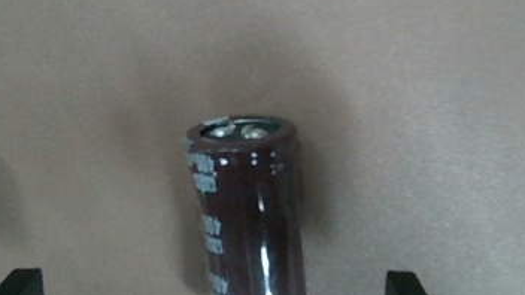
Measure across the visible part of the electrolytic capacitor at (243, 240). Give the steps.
Actual size: about 2.7 cm
Endpoints: (204, 243), (302, 236)
Apparent size = sqrt((302 - 204)^2 + (243 - 236)^2) = 98 px
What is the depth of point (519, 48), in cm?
16.6
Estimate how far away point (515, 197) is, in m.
0.175
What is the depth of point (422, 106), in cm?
16.9
